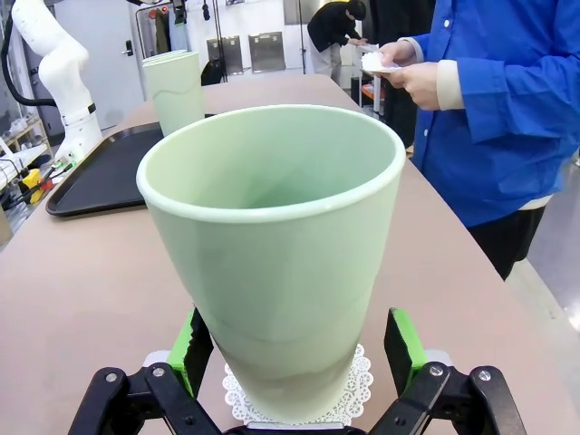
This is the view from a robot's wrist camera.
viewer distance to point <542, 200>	17.5 in
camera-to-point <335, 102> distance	27.3 in
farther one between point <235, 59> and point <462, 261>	point <235, 59>
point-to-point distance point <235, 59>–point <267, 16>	26.9 in
